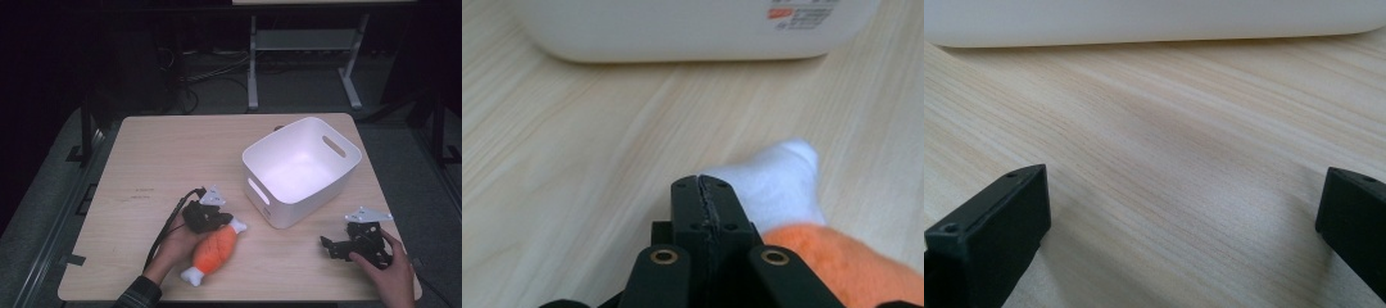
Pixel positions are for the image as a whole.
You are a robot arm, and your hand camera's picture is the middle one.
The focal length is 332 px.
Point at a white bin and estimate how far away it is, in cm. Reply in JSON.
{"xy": [688, 29], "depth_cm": 14.0}
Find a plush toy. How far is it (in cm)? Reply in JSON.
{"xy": [834, 258], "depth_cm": 9.3}
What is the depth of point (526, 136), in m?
0.148
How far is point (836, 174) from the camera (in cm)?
14.3
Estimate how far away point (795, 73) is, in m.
0.166
